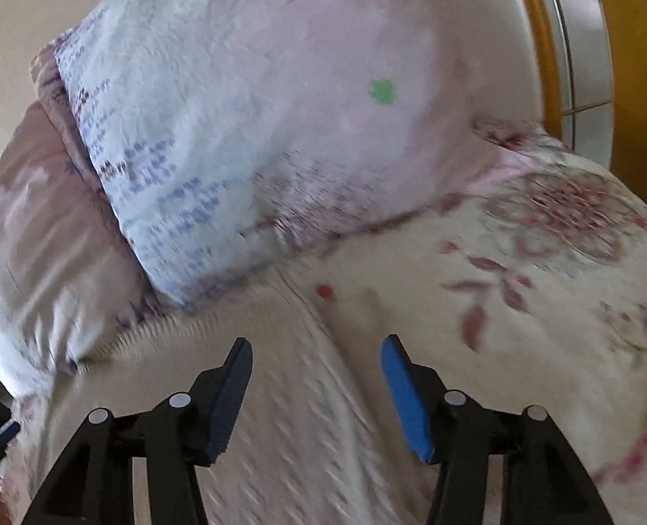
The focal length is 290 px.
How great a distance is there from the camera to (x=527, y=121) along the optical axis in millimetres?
337

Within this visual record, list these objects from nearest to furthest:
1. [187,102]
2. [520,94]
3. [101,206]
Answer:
1. [187,102]
2. [101,206]
3. [520,94]

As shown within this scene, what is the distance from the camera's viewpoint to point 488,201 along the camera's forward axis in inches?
9.99

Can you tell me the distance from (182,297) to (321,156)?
204 millimetres

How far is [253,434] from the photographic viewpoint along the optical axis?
17.3 centimetres

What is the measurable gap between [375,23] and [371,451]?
300 millimetres

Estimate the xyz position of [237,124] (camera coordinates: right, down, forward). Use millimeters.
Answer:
(-65, -107, 201)

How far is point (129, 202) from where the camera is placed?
0.233 meters

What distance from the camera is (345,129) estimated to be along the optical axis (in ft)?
0.692

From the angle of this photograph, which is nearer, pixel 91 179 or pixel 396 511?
pixel 396 511

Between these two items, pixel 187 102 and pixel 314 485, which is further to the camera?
pixel 187 102

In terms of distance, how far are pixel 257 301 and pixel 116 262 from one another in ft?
0.567

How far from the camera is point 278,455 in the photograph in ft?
0.515

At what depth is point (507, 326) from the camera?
0.536 ft

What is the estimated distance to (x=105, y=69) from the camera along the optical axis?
0.165 meters

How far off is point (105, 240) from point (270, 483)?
29.1 centimetres

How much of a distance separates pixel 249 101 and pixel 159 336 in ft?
0.797

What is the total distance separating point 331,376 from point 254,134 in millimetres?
187

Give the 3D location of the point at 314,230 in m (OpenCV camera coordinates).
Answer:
(-0.009, -0.030, 0.272)

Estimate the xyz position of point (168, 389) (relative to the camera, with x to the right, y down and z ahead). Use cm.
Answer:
(-13.5, 11.1, 21.3)

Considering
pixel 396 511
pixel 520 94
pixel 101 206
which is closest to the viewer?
pixel 396 511

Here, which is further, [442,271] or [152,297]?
[152,297]

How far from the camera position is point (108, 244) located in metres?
0.261
